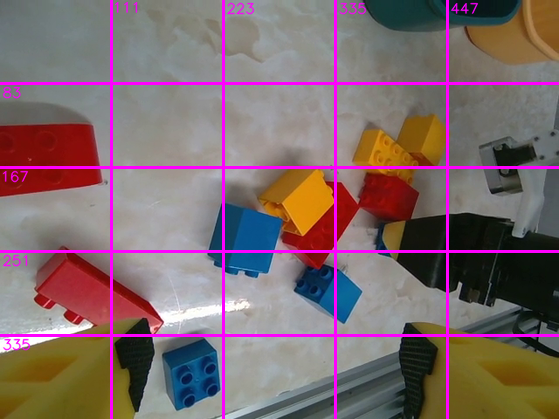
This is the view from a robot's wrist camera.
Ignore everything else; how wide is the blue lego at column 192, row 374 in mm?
35 mm
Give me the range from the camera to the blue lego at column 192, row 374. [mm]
220 mm
